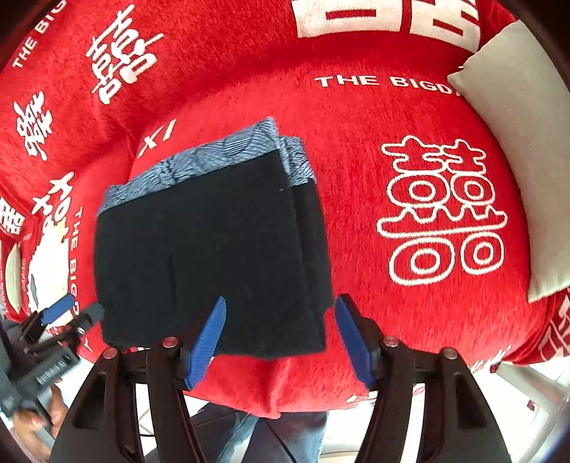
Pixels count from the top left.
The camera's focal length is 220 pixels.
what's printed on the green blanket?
it's red, with white characters
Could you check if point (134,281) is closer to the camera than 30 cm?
Yes.
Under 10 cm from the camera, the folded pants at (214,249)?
No.
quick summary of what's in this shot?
A dark folded garment with a grayish-blue band lies on a red cover with white characters, with gripper fingers in front and a pale cushion at the right.
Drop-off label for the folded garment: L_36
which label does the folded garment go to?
The folded garment goes to L_36.
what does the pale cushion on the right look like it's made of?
woven fabric
